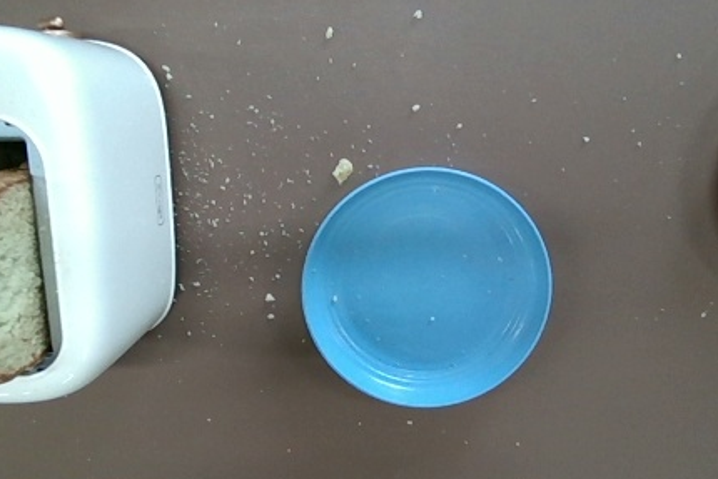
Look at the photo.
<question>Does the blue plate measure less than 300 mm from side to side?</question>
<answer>Yes.</answer>
